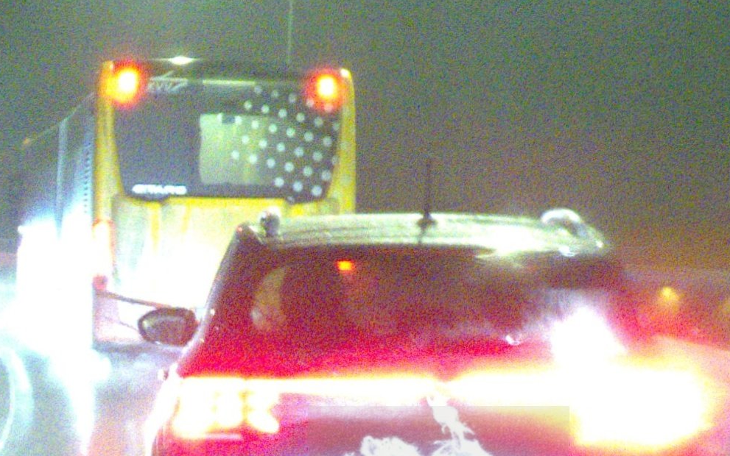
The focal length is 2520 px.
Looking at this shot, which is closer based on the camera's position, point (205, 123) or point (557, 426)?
point (557, 426)

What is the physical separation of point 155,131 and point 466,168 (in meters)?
16.8

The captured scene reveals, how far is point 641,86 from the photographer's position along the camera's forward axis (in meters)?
6.76

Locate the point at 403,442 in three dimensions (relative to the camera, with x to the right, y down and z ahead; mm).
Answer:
(103, 576, 6811)

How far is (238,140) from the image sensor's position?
77.1 ft

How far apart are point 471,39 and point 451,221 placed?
501 millimetres

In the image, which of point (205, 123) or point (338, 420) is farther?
point (205, 123)

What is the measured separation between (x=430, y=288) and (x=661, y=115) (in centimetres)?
80

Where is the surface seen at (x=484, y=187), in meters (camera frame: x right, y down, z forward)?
(0.32, -0.11, 6.87)

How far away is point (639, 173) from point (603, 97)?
0.25 m

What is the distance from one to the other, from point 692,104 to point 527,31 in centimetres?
50

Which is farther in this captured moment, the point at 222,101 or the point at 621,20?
the point at 222,101

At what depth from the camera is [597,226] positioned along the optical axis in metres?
6.83

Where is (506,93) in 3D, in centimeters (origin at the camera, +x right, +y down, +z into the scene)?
(39, -36, 687)

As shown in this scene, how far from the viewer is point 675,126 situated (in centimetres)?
696

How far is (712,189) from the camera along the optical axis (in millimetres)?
6809

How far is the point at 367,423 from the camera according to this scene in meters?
6.83

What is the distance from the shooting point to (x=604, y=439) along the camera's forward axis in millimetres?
6794

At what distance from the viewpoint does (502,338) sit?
22.5ft

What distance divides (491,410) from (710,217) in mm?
786

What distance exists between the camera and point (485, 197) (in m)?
6.86
